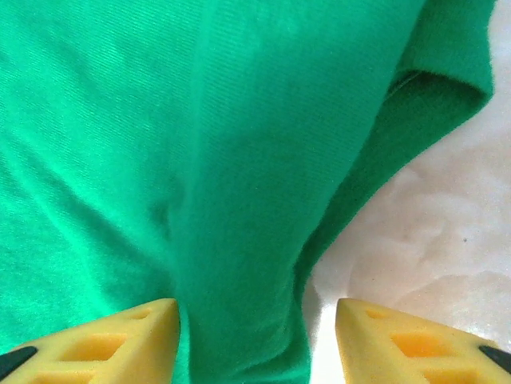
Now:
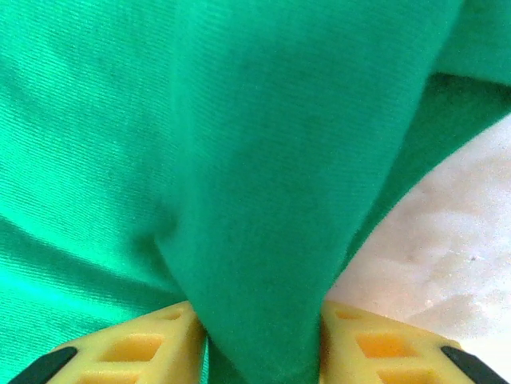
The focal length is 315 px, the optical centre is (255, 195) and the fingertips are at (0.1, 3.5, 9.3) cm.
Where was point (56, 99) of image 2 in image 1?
[110, 84]
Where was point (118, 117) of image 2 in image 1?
[153, 100]
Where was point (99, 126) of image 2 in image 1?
[137, 106]
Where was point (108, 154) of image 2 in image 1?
[140, 128]
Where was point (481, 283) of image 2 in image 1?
[473, 264]
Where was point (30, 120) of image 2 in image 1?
[89, 98]
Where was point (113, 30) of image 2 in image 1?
[160, 32]
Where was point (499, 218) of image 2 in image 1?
[489, 201]
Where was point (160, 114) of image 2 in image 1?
[184, 99]
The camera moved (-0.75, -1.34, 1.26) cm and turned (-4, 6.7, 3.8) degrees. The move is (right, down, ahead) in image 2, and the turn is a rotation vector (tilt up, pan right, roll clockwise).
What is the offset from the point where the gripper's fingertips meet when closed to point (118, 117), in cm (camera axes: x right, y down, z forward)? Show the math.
Match in image 1: (153, 100)
Lens distortion: small
With the camera's turn undone = (153, 100) rotated by (4, -6.7, -3.8) degrees = (100, 79)
Disparity in y = 79 - 117 = -38 px
Pixels from centre = 79 - 195 = -116 px
Depth = (focal length * move down - pixels from centre * move ahead) / disparity = (315 * (-1.34) - (-116) * 1.26) / (-38) = (-422.1 - (-146.16)) / (-38) = -275.94 / (-38) = 7.3 cm
Right of the camera = (x - centre x) * depth / focal length = (118 - 255) * 7.3 / 315 = -3.2 cm
Down from the camera = (y - centre y) * depth / focal length = (117 - 195) * 7.3 / 315 = -1.8 cm
From the fingertips = (right, down, depth) - fingertips = (-3.2, -1.8, 7.3) - (0.1, 3.5, 9.3) = (-3.3, -5.3, -2.0) cm
Between the fingers? no
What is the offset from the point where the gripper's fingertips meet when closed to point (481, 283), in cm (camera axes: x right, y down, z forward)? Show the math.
Match in image 1: (473, 264)
Lens distortion: small
With the camera's turn undone = (473, 264) rotated by (4, -6.7, -3.8) degrees = (423, 225)
Disparity in x = 423 - 481 = -58 px
Pixels from centre = 423 - 255 = 168 px
Depth = (focal length * move right - pixels from centre * move ahead) / disparity = (315 * (-0.75) - 168 * 1.26) / (-58) = (-236.25 - 211.68) / (-58) = -447.93 / (-58) = 7.7 cm
Right of the camera = (x - centre x) * depth / focal length = (481 - 255) * 7.7 / 315 = 5.5 cm
Down from the camera = (y - centre y) * depth / focal length = (283 - 195) * 7.7 / 315 = 2.2 cm
From the fingertips = (right, down, depth) - fingertips = (5.5, 2.2, 7.7) - (0.1, 3.5, 9.3) = (5.4, -1.3, -1.6) cm
Between the fingers? no
